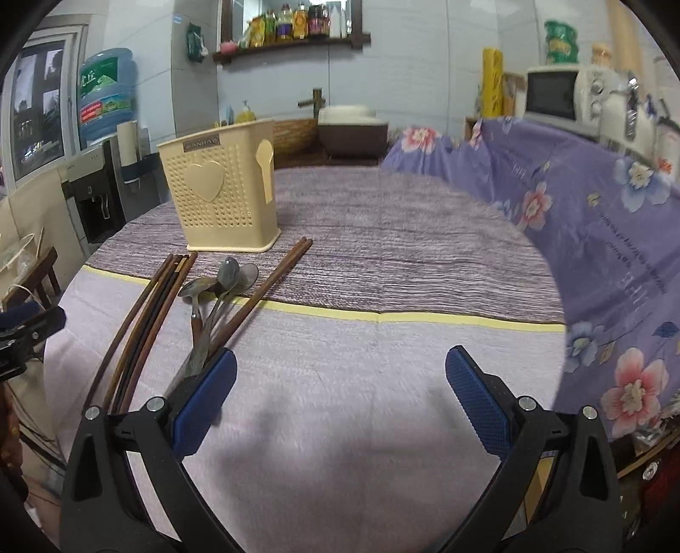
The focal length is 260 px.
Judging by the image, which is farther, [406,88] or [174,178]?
[406,88]

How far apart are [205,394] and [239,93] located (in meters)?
1.441

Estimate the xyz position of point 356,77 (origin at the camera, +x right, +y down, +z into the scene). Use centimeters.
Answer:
(7.2, -94.4, 99.1)

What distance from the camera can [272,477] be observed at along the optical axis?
0.356 ft

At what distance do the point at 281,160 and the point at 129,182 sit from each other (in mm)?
608

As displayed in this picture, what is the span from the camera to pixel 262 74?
97.8 centimetres

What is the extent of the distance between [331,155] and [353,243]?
2.038 ft

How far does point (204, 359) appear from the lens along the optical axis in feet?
0.526

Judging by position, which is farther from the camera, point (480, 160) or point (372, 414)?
point (480, 160)

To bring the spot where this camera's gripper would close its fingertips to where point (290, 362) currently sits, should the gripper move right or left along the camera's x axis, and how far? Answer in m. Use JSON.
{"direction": "left", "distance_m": 0.038}

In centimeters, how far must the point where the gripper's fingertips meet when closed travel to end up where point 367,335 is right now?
7.3

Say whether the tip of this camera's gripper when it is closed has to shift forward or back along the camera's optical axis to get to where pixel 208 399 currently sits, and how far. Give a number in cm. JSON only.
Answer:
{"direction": "back", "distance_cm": 5.3}

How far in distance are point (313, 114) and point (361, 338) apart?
1.242 meters

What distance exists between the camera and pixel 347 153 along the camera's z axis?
0.792 m

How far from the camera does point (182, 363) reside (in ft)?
0.566

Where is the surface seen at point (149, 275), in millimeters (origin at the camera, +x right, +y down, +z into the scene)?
(-252, 1, 277)

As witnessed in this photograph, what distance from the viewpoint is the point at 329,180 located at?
56.5cm

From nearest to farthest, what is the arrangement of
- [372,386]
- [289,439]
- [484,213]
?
1. [289,439]
2. [372,386]
3. [484,213]

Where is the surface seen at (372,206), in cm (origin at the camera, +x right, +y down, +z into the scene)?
(5.2, -11.3, 42.2)

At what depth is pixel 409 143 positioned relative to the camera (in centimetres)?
76.9

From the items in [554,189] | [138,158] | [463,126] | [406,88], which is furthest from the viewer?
[463,126]

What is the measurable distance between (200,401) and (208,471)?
87mm

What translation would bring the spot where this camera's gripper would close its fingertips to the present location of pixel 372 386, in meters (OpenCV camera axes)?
(0.019, 0.037, 0.031)

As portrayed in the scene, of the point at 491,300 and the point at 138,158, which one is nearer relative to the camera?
the point at 491,300

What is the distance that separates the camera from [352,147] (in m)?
0.774

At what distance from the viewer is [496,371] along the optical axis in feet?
0.520

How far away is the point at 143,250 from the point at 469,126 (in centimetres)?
139.9
